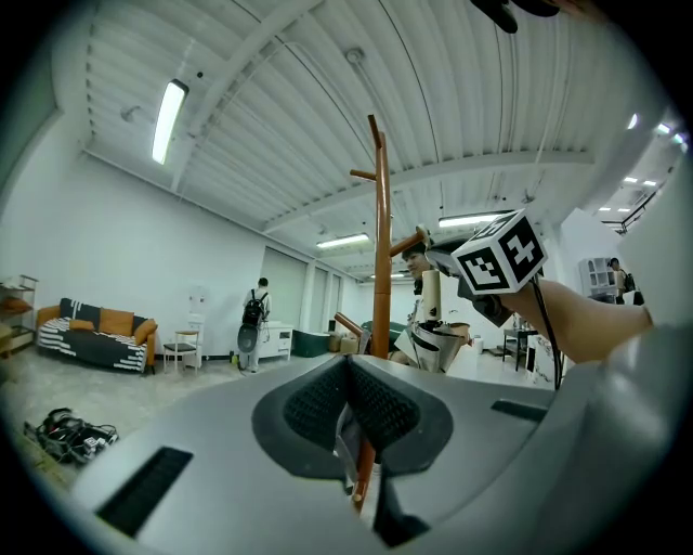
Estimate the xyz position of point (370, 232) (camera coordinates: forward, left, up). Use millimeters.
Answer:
(4094, -610, 1135)

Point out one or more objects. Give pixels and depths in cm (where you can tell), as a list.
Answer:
- pole (381, 261): 35.9 cm
- folded grey-and-white umbrella (439, 331)

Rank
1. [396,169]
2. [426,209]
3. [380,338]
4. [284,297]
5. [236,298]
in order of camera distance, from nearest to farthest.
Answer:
[380,338] < [396,169] < [426,209] < [236,298] < [284,297]

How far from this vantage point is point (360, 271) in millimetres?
6474

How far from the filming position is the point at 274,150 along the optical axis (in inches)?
72.30

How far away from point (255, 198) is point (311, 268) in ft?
11.307

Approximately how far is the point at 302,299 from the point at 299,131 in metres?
5.136

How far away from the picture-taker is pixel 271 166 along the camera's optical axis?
6.994ft

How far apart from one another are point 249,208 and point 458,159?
402.7cm

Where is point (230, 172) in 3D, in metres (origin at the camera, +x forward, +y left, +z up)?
(2.156, 1.992, 1.769)

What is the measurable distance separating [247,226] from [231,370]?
3262 mm

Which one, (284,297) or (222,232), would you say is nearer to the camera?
(222,232)

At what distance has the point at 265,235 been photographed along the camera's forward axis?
13.776 ft

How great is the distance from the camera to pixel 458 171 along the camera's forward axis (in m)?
1.670

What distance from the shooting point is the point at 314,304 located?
6.241 meters

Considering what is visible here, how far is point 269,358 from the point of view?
3.882 meters

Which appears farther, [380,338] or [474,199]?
[474,199]

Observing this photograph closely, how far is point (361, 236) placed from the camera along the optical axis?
344.7 centimetres
